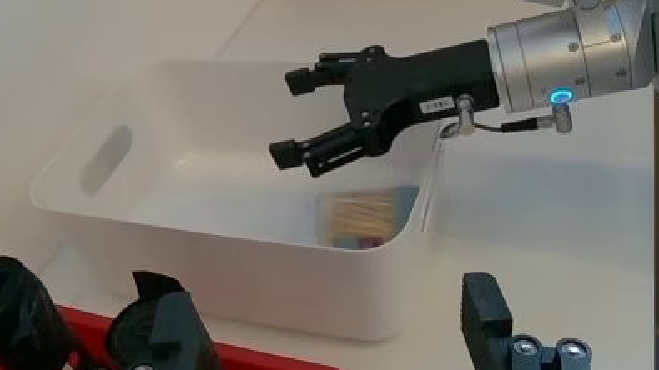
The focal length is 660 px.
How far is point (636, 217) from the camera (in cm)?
52.1
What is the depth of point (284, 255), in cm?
41.8
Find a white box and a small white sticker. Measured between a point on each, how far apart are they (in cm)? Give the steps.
White box: at (167, 185), depth ≈ 64.4 cm
Small white sticker: at (437, 105), depth ≈ 41.1 cm
Gap in the image plane ≈ 23.2 cm
Depth gap = 64.4 - 41.1 = 23.3 cm
Total distance = √(gap in the image plane² + depth gap²) = √(23.2² + 23.3²) = 32.9 cm
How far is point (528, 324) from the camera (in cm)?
46.3
